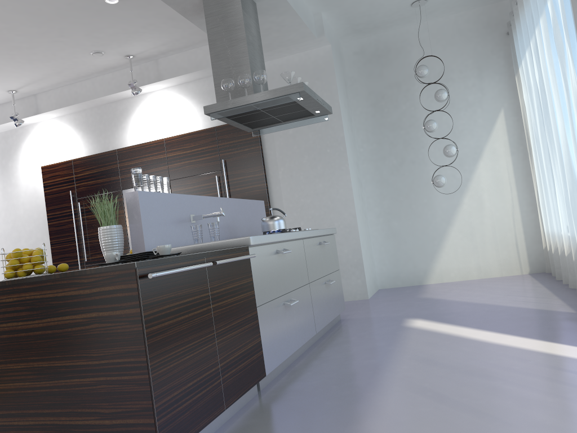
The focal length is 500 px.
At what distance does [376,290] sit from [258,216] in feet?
8.08

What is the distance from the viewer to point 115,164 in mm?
7222

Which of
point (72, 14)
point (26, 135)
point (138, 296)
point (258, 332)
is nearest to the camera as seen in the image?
point (138, 296)

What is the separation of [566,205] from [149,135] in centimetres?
528

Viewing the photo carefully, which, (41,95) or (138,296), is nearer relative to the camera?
(138,296)

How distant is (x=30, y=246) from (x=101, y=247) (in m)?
5.48

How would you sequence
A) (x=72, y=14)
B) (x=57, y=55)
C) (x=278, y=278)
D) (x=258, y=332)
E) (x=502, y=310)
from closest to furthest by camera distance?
(x=258, y=332) < (x=278, y=278) < (x=502, y=310) < (x=72, y=14) < (x=57, y=55)

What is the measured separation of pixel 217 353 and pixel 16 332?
870 millimetres

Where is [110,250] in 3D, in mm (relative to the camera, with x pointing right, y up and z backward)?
(-1111, -209, -3112)

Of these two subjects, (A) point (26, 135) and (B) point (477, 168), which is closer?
(B) point (477, 168)

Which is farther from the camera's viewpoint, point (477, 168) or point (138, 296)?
point (477, 168)

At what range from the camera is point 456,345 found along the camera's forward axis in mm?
3330

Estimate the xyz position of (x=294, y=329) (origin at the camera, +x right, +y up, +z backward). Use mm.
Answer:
(41, -785, -3474)

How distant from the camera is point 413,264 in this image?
679 centimetres

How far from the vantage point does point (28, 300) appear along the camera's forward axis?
6.81 ft

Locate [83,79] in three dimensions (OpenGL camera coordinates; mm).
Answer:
(-2902, 1931, -7061)

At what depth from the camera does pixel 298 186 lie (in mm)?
6401

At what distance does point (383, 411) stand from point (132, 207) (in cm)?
193

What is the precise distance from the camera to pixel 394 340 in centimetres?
373

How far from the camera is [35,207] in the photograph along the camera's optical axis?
7.77 meters

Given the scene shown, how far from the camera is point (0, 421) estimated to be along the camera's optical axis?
6.97 ft

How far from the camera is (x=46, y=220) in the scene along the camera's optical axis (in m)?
7.70

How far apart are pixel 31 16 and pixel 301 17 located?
2793 millimetres
